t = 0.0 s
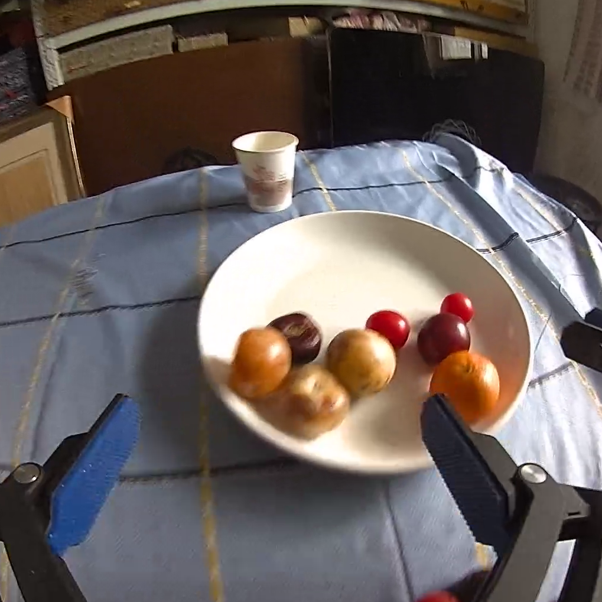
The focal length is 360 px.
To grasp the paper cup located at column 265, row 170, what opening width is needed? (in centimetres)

6.2 centimeters

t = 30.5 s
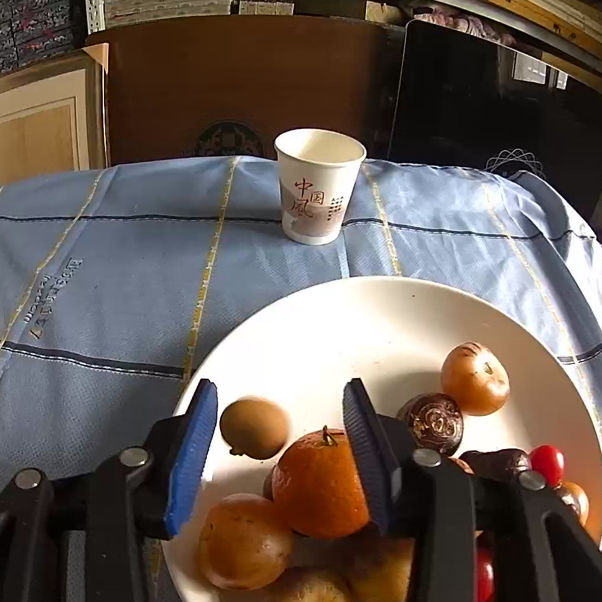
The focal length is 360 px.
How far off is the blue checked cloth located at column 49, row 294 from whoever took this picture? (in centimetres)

25.7 centimeters

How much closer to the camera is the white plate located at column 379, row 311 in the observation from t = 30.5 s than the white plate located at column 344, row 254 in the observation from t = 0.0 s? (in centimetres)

11.3 centimeters

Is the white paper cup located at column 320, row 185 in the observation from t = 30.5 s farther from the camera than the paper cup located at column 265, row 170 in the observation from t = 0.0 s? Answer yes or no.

no

